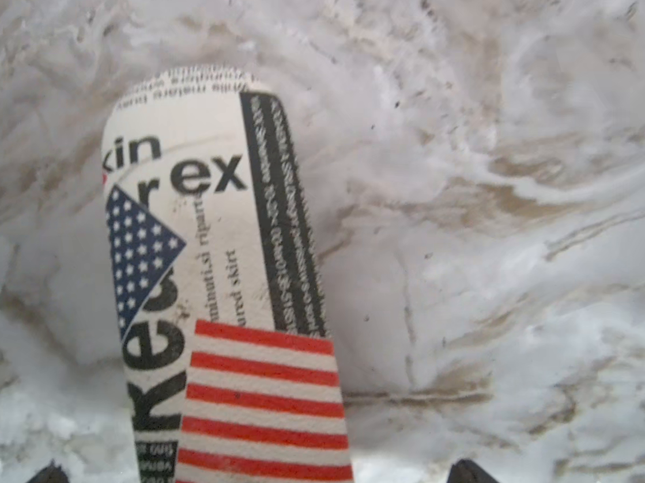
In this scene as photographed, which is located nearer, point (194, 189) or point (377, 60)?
point (194, 189)

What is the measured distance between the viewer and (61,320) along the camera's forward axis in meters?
0.13

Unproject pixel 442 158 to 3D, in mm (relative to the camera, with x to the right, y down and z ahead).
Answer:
(39, -26, 145)

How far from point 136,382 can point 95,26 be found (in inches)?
5.14

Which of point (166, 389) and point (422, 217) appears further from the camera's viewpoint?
point (422, 217)

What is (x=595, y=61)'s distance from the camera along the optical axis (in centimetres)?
15.1

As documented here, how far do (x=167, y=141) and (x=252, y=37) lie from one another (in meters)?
0.06

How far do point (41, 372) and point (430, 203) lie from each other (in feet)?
0.50

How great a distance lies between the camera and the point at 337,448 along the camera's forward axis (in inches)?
4.13

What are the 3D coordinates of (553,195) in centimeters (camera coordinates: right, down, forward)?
(7.4, -1.4, 14.5)

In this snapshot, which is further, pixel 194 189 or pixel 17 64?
pixel 17 64

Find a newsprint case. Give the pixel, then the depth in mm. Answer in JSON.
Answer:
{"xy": [217, 277], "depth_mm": 107}

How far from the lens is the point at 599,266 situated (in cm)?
14.3

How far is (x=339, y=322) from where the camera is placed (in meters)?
0.14

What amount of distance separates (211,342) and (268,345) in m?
0.02

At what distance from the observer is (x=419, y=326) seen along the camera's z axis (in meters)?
0.14

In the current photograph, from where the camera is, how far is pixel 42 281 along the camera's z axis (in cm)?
13.1

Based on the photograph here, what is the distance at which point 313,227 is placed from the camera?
0.14m
